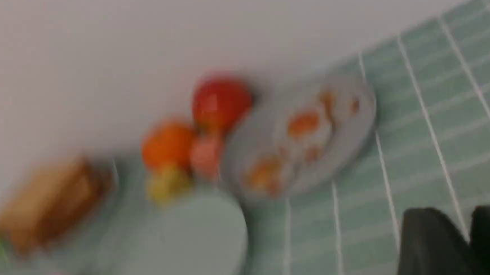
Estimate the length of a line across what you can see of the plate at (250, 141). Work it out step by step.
Real span ≈ 17.7 cm
Edge pixels: (220, 176), (375, 105)
Span in the image = √((375 − 220)² + (176 − 105)²) = 170 px
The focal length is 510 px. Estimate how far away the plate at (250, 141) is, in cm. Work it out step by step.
Depth = focal length × real span / span in the image = 510 × 17.7 / 170 = 53.1 cm
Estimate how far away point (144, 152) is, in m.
0.623
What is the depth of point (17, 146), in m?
0.764
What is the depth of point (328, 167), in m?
0.477
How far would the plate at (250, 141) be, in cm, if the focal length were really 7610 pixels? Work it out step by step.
Depth = focal length × real span / span in the image = 7610 × 17.7 / 170 = 792.3 cm
